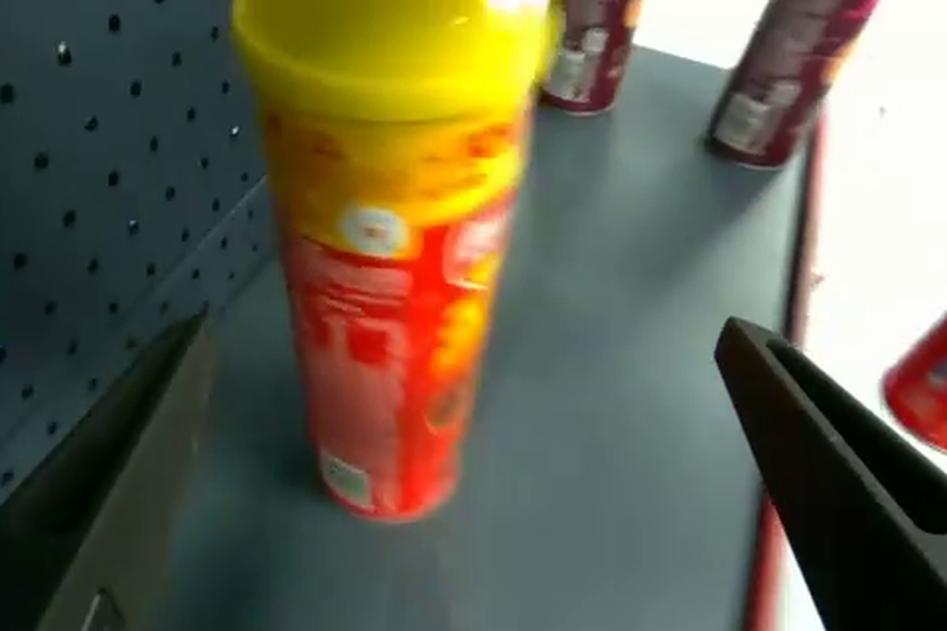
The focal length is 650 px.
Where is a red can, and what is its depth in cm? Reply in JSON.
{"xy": [807, 30], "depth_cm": 38.7}
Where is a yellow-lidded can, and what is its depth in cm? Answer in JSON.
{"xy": [395, 79], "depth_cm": 13.0}
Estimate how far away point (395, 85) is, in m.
0.130
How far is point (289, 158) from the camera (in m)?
0.152
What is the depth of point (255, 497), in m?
0.294
